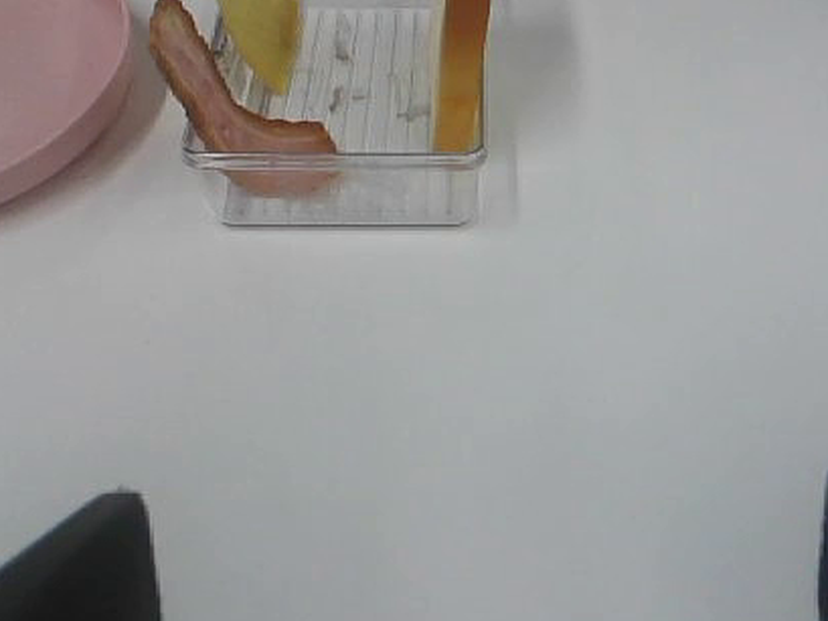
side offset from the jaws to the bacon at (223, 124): 4.1 inches left
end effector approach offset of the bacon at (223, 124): 13.7 inches
